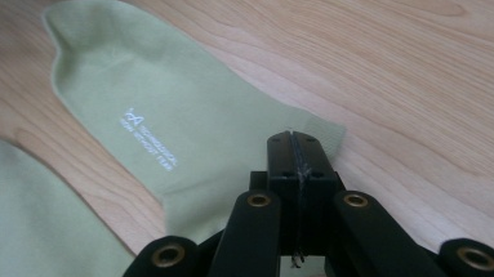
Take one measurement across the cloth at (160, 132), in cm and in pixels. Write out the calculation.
Actual size ~ 8.3 cm
Opposite edges: (134, 176), (207, 53)
Size in the image = sqrt((207 - 134)**2 + (176 - 53)**2) = 143 px
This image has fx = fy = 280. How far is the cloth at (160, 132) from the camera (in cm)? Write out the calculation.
Depth = focal length * actual size / size in the image = 280 * 8.3 / 143 = 16.3 cm
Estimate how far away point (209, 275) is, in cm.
4.9
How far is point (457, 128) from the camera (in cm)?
14.3
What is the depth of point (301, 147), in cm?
9.3
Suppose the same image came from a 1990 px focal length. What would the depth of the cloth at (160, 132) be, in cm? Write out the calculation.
Depth = focal length * actual size / size in the image = 1990 * 8.3 / 143 = 115.5 cm
